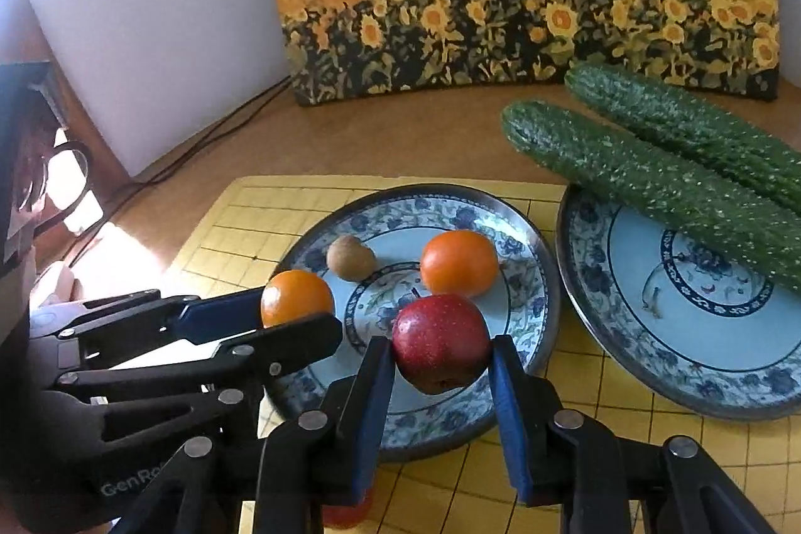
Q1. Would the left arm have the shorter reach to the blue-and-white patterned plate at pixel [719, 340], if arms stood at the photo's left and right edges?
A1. no

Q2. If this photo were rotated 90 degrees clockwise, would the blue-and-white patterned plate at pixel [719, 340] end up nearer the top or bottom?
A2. bottom

